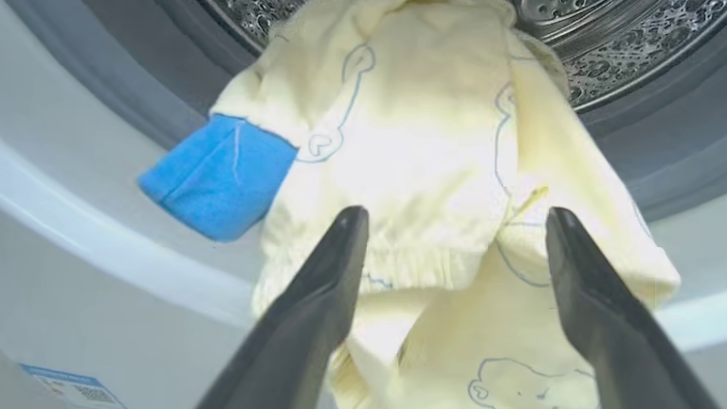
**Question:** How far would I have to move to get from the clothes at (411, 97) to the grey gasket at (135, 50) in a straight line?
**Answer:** 109 mm.

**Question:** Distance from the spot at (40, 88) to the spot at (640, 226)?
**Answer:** 250 mm.

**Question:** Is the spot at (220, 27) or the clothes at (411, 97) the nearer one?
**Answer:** The clothes at (411, 97).

